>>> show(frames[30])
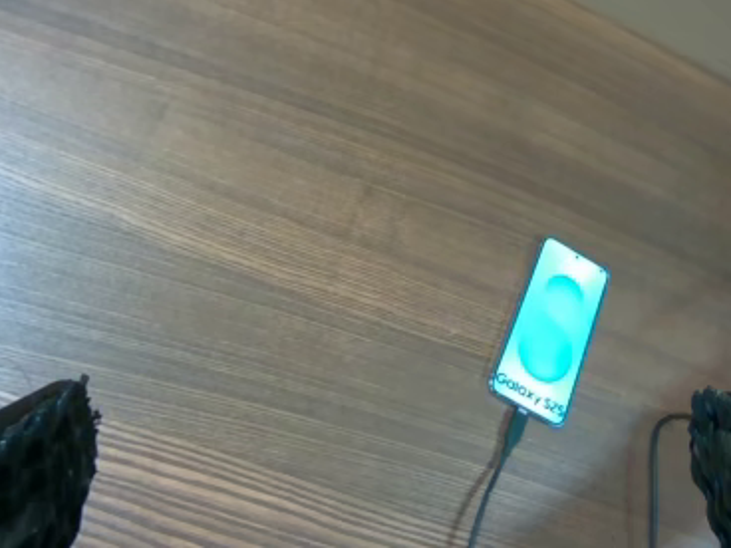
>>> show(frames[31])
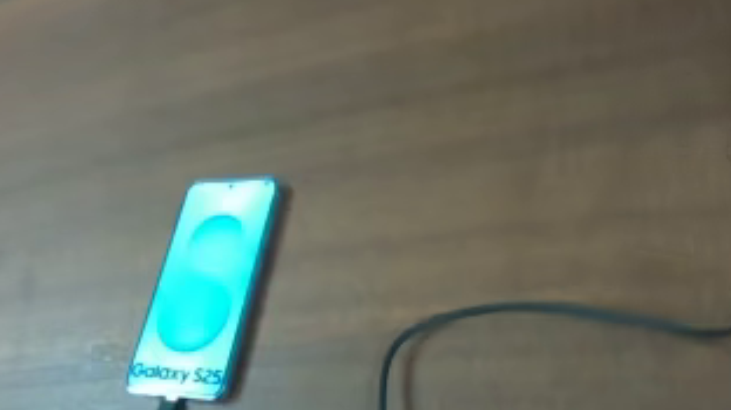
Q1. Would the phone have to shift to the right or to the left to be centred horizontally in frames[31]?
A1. Right.

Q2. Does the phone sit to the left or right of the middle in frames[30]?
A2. Right.

